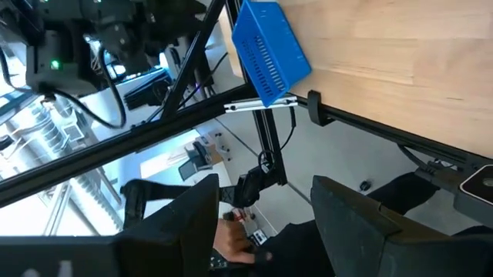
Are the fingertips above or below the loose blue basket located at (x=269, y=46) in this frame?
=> below
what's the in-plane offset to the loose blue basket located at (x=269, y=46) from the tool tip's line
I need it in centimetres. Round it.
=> right: 3cm; up: 6cm
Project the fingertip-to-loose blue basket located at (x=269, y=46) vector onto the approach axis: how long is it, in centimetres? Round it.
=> 31cm
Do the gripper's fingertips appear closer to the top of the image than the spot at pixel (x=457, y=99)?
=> no
